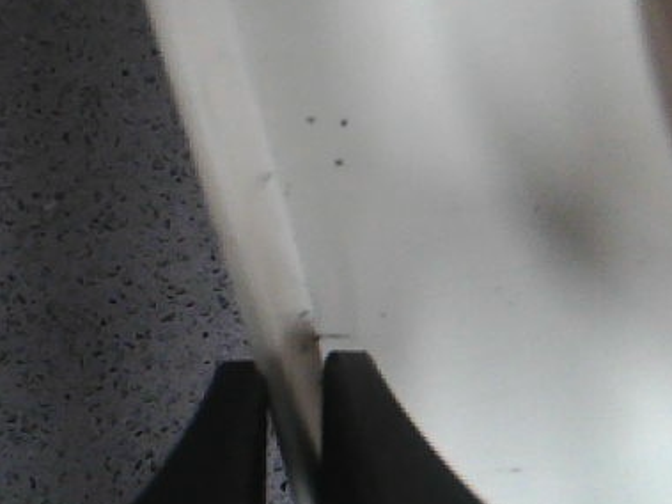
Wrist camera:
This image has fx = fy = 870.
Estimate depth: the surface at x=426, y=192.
In camera coordinates, the surface at x=426, y=192 has a depth of 0.150 meters.
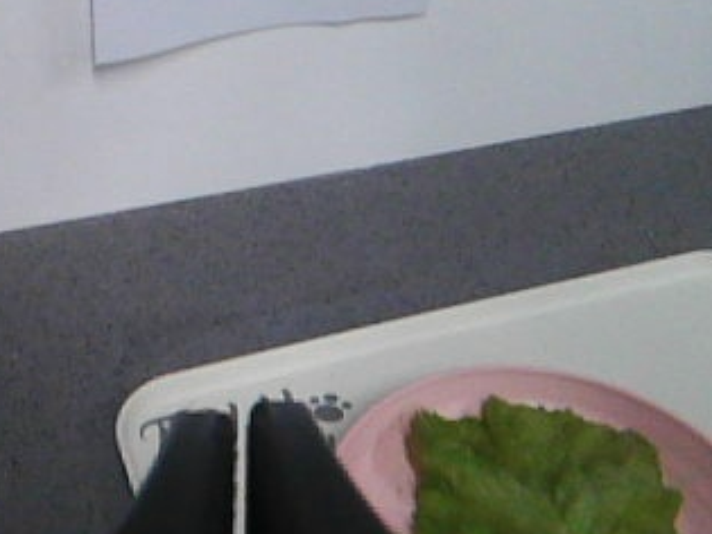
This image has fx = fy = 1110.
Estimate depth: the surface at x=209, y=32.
In camera coordinates, the surface at x=209, y=32 has a depth of 0.632 meters.
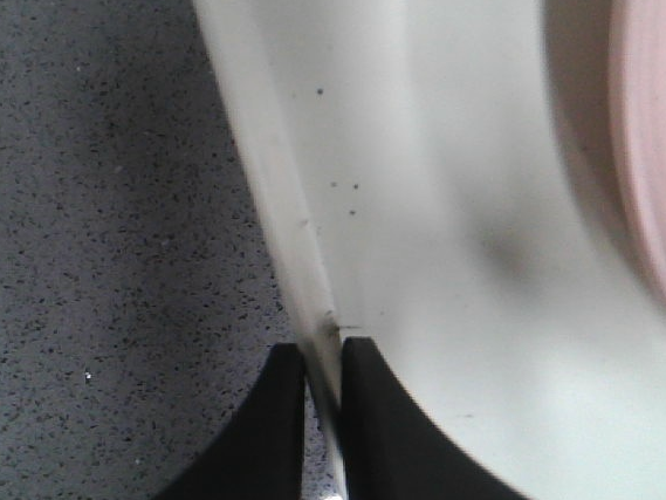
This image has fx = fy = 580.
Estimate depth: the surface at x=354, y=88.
In camera coordinates, the surface at x=354, y=88 has a depth of 0.135 meters.
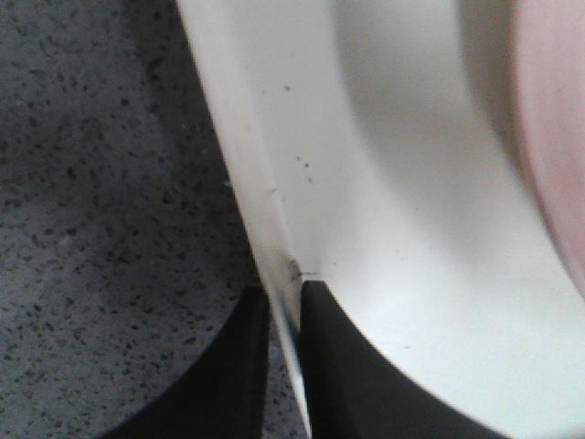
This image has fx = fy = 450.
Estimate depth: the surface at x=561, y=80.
In camera coordinates, the surface at x=561, y=80 has a depth of 0.120 meters.
